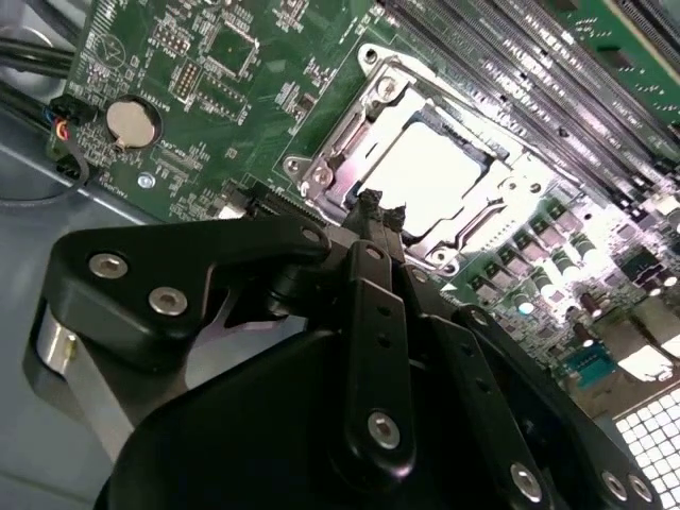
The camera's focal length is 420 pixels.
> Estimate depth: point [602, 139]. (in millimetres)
174mm.
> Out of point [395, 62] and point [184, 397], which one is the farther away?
Point [395, 62].
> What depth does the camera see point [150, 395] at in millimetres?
68mm.
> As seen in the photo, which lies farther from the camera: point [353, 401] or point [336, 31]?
Point [336, 31].
